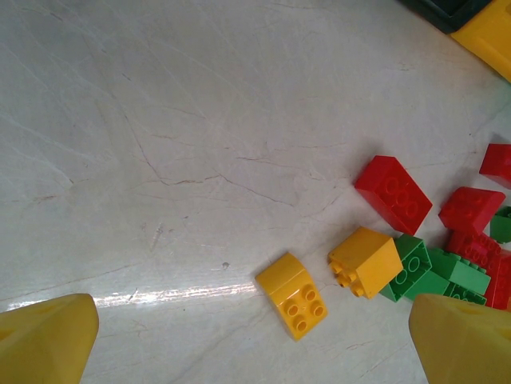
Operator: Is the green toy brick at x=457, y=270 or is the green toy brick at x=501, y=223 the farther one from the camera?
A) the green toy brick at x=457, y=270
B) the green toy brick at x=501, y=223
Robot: B
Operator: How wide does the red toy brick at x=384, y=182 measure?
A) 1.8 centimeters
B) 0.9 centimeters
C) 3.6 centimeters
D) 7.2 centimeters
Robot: C
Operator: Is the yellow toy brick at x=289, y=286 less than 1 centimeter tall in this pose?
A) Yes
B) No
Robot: B
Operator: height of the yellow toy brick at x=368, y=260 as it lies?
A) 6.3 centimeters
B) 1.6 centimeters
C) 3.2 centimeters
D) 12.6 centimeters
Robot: C
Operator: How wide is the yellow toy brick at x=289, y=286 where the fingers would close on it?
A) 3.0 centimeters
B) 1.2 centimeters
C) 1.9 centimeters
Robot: A
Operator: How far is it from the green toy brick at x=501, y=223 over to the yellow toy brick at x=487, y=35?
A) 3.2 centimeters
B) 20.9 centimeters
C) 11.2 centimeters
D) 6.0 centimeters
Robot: B
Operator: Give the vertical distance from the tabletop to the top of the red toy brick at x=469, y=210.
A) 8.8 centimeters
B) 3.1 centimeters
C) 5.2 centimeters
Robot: B
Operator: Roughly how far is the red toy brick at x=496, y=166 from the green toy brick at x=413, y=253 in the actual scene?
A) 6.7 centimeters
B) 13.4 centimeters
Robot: B
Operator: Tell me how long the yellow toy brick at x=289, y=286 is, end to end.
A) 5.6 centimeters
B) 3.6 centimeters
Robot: A
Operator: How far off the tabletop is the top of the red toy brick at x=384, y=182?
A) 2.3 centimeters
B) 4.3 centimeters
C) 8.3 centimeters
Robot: A
